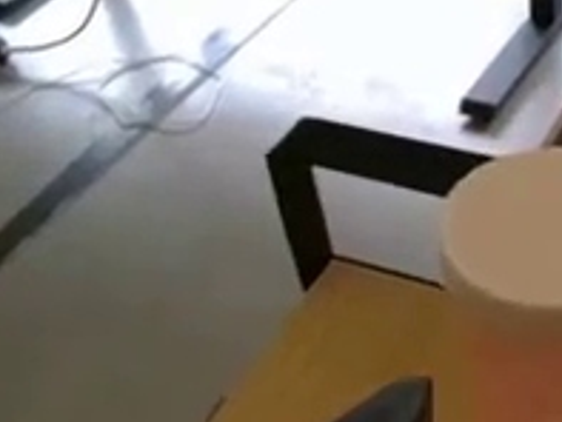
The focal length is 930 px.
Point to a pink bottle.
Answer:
(557,354)

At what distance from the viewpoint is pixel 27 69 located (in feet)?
7.673

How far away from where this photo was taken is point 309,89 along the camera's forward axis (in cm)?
208.5

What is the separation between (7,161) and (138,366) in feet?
2.289

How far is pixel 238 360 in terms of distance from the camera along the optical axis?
151.6cm

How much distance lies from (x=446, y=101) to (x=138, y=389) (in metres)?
0.881

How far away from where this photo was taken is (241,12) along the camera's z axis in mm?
2393

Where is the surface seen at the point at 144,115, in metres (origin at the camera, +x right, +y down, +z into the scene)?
(-0.278, -0.202, 2.113)

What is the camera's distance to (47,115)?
2.173 metres

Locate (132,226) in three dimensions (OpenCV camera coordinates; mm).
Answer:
(-263, 32, 1825)

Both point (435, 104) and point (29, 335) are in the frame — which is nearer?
point (29, 335)

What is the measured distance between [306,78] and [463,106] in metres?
0.389

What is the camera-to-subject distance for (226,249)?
5.664 feet

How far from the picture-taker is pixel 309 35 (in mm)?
2256

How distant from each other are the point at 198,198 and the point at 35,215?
0.308 meters

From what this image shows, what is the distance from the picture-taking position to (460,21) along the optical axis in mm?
2183
